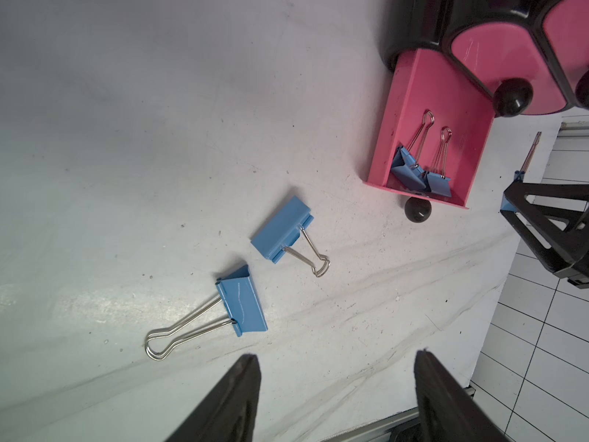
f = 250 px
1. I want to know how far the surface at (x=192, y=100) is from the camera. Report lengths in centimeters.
16.8 cm
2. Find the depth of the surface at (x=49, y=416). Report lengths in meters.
0.170 m
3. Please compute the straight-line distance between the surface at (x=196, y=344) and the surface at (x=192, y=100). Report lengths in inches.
6.6 in
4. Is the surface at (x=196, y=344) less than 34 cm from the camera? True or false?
True
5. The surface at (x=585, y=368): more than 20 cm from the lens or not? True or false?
True
